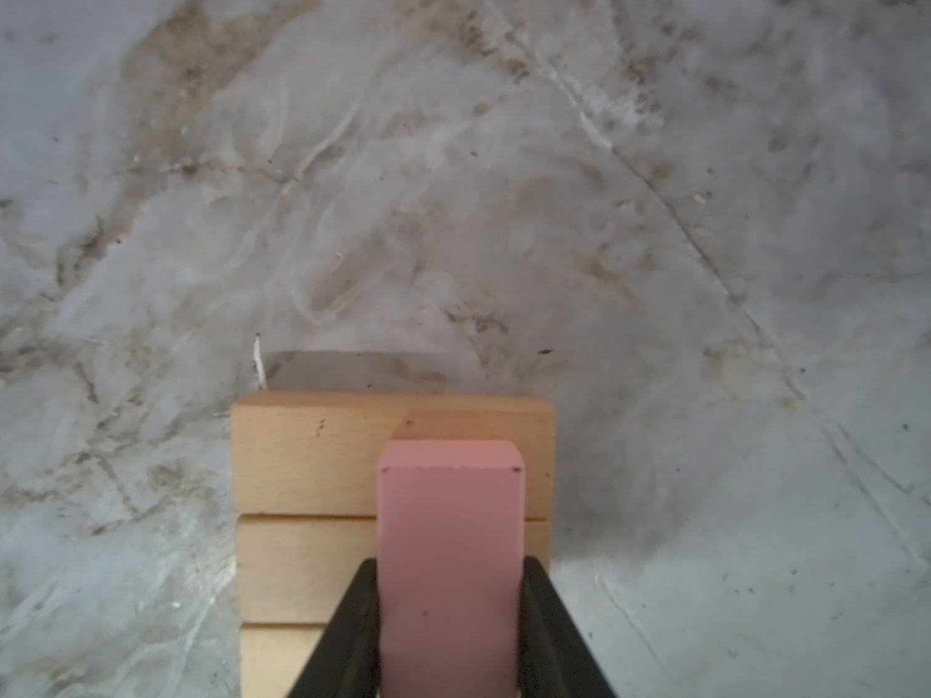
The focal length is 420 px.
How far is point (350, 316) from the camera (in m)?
0.11
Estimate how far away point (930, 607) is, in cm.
11.7
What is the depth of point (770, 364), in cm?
11.0
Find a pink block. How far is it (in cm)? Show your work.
Position in the image: (449, 487)
Endpoints: (378, 579), (521, 579)
Span in pixels = 521 − 378 = 143 px
Physical span ≈ 2.9 cm
Depth = focal length × physical span ÷ span in pixels = 420 × 2.9 ÷ 143 = 8.5 cm
